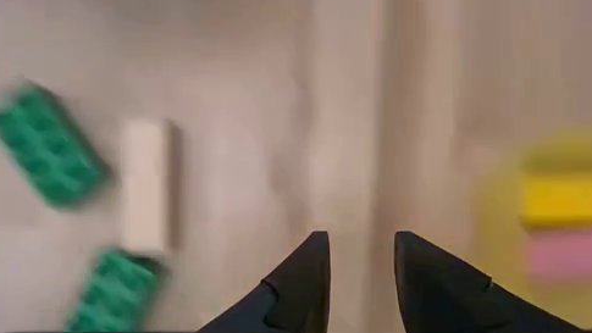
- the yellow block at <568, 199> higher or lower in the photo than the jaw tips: higher
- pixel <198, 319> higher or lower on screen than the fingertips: lower
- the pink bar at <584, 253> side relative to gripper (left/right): right
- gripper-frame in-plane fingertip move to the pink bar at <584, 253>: right by 14 centimeters; down by 6 centimeters
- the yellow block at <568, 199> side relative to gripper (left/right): right
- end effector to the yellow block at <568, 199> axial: 11 centimeters
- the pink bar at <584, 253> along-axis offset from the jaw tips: 10 centimeters
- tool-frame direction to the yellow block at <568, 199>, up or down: down
